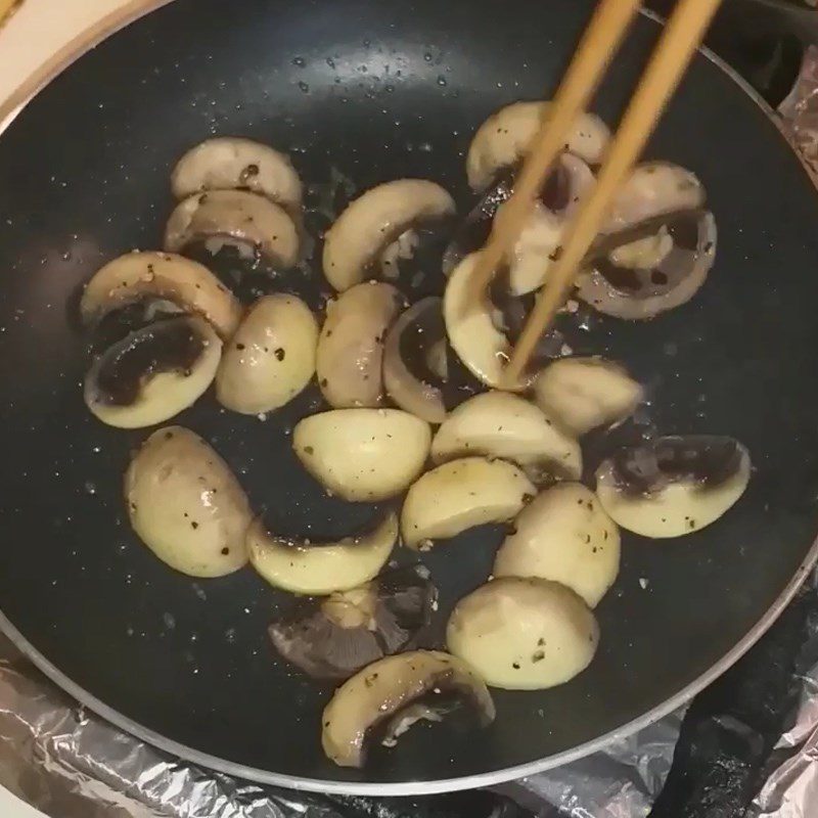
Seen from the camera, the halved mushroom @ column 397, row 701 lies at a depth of 42.7 centimetres.
